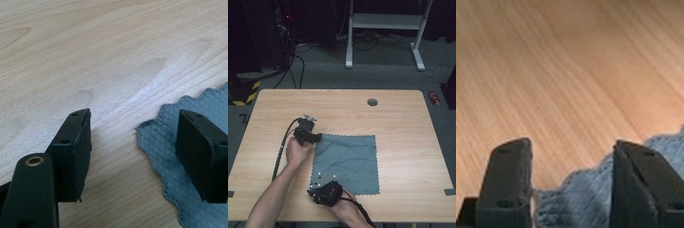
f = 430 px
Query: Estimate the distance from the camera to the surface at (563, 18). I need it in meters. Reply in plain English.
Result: The range from the camera to the surface at (563, 18) is 0.160 m.
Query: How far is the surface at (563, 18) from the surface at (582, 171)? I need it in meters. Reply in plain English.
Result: The surface at (582, 171) lies at a distance from the surface at (563, 18) of about 0.064 m.
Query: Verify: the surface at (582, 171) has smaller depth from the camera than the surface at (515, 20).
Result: Yes
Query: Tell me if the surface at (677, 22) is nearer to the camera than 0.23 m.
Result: Yes
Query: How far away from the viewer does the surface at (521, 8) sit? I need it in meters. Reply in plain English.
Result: Measured from the camera, the surface at (521, 8) is 0.162 m away.
